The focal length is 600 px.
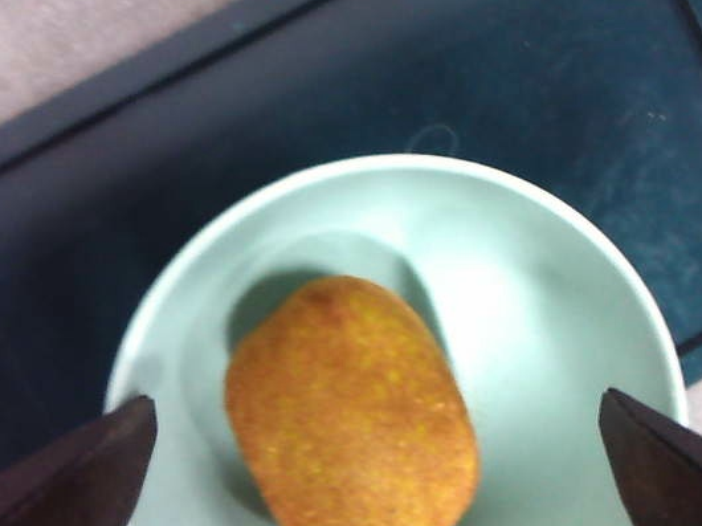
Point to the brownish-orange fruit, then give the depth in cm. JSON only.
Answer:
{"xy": [351, 421], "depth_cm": 13.9}

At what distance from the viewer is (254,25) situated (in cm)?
18.1

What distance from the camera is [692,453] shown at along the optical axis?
90 mm

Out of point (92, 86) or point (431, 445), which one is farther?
point (92, 86)

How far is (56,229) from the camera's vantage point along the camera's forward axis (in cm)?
18.5

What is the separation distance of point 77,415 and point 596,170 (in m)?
0.174

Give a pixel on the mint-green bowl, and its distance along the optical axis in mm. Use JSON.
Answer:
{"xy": [531, 304], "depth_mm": 174}

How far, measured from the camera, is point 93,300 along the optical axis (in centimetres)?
18.6

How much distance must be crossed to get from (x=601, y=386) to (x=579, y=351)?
0.42 inches

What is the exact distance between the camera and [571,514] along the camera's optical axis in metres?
0.172

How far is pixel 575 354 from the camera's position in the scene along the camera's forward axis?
16.7 centimetres

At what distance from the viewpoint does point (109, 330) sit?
0.186 metres

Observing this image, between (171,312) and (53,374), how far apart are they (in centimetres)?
7.0

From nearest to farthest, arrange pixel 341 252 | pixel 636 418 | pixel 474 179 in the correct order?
1. pixel 636 418
2. pixel 474 179
3. pixel 341 252

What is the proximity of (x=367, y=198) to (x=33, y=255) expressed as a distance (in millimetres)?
104

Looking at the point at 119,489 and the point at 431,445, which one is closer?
the point at 119,489

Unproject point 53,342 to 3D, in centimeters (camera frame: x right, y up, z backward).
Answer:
(-8.9, -2.4, -18.6)

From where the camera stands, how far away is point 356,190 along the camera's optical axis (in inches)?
5.83

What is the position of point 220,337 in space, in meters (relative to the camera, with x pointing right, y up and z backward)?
(-0.037, -0.021, -0.171)
